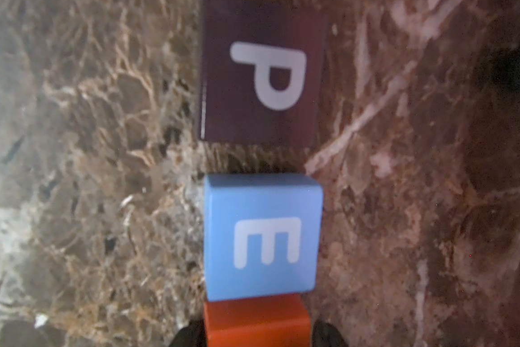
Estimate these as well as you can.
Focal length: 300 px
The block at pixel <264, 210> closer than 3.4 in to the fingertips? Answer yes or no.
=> Yes.
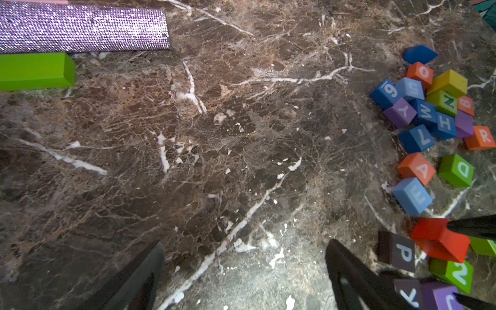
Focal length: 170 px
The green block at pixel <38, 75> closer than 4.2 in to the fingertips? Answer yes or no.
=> No.
